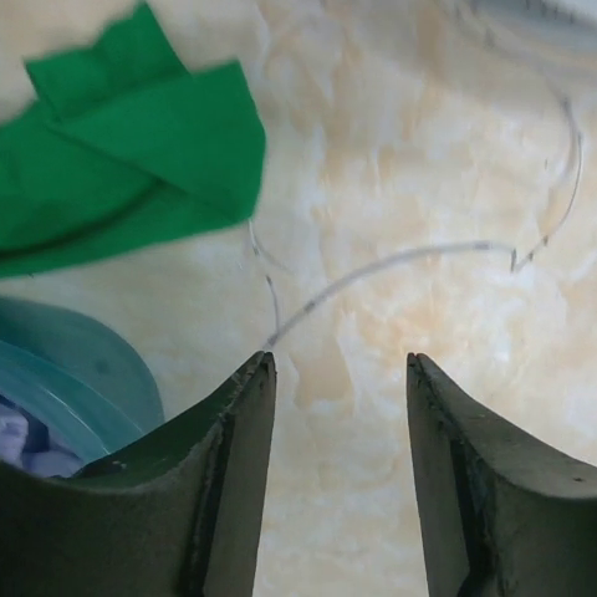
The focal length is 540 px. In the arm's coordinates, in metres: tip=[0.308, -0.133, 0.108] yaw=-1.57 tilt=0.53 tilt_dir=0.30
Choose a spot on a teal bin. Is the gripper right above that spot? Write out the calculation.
Teal bin: at (26, 366)
Going straight down, the gripper lands at: (377, 268)
Gap right in the image ≈ -0.108 m
Gap up in the image ≈ -0.014 m
Image right, in the arm's axes = (cos(yaw), sin(yaw)) = (cos(-1.57), sin(-1.57)) = (0.001, -1.000)
Image up, in the arm's axes = (-sin(yaw), cos(yaw)) = (1.000, 0.001)
Move = gap right * image right + gap up * image up = -0.108 * (0.001, -1.000) + (-0.014) * (1.000, 0.001) = (-0.014, 0.108) m
Goal = tip + move = (0.308, -0.133) + (-0.014, 0.108) = (0.294, -0.025) m
Length of the move = sqrt((-0.014)^2 + 0.108^2) = 0.109 m
Lined up (within 0.02 m)? 0.109 >= 0.02, so no
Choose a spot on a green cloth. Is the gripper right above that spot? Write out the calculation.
Green cloth: at (121, 171)
Going straight down, the gripper lands at: (377, 268)
Gap right in the image ≈ -0.096 m
Gap up in the image ≈ 0.043 m
Image right, in the arm's axes = (cos(yaw), sin(yaw)) = (cos(-1.57), sin(-1.57)) = (0.001, -1.000)
Image up, in the arm's axes = (-sin(yaw), cos(yaw)) = (1.000, 0.001)
Move = gap right * image right + gap up * image up = -0.096 * (0.001, -1.000) + 0.043 * (1.000, 0.001) = (0.043, 0.096) m
Goal = tip + move = (0.308, -0.133) + (0.043, 0.096) = (0.351, -0.037) m
Length of the move = sqrt(0.043^2 + 0.096^2) = 0.105 m
Lined up (within 0.02 m)? 0.105 >= 0.02, so no
